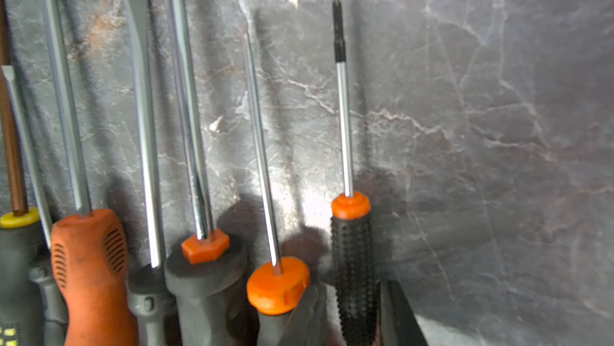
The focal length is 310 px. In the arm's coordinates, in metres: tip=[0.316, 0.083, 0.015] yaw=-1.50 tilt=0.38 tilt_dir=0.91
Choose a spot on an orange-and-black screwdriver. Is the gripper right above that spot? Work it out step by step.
Orange-and-black screwdriver: at (350, 248)
Where the gripper would land: (365, 312)
Gap right in the picture ≈ -0.003 m
Gap up in the picture ≈ 0.022 m
Picture right, in the arm's axes = (cos(yaw), sin(yaw)) = (cos(-1.50), sin(-1.50)) = (0.071, -0.997)
Picture up, in the arm's axes = (-sin(yaw), cos(yaw)) = (0.997, 0.071)
Move = gap right × picture right + gap up × picture up = -0.003 × (0.071, -0.997) + 0.022 × (0.997, 0.071) = (0.022, 0.005) m
New position = tip + move = (0.316, 0.083) + (0.022, 0.005) = (0.338, 0.088) m
Length of the move = √(0.022² + 0.005²) = 0.023 m
Lined up (within 0.02 m)? 0.023 ≥ 0.02, so no
